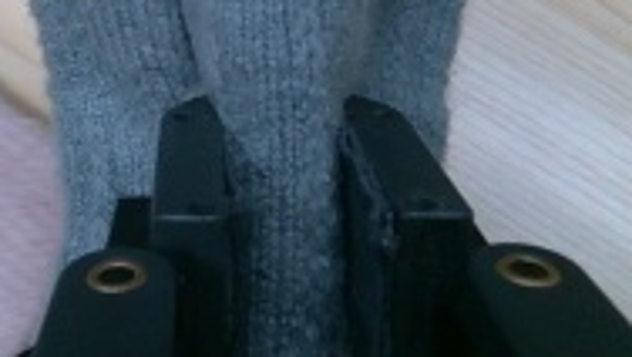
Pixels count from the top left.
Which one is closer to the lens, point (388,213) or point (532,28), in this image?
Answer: point (388,213)
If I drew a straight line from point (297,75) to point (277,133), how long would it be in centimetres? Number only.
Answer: 0.8
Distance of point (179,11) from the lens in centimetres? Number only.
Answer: 10.4
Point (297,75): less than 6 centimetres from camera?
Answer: no
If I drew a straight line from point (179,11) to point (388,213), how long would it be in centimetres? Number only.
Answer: 4.7
